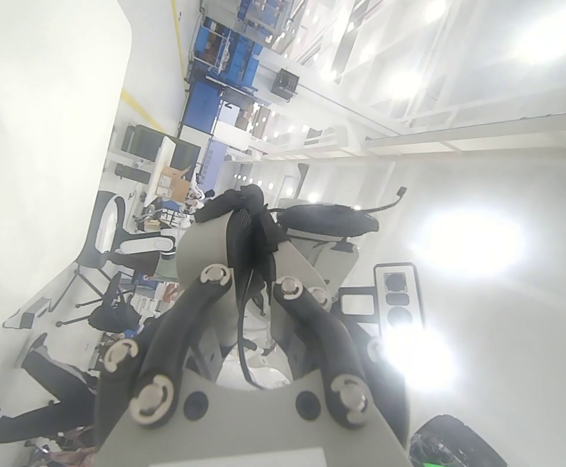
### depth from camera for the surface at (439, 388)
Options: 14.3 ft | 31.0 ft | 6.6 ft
14.3 ft

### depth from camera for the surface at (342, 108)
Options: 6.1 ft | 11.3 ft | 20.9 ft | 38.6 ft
20.9 ft

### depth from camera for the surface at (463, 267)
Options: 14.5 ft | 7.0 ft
14.5 ft

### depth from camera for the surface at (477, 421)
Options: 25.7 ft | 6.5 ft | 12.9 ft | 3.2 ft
12.9 ft

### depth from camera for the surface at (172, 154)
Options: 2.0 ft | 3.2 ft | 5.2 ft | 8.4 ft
8.4 ft

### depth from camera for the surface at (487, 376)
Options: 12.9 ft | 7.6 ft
12.9 ft

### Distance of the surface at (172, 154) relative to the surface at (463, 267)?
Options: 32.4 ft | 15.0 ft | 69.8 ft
15.0 ft

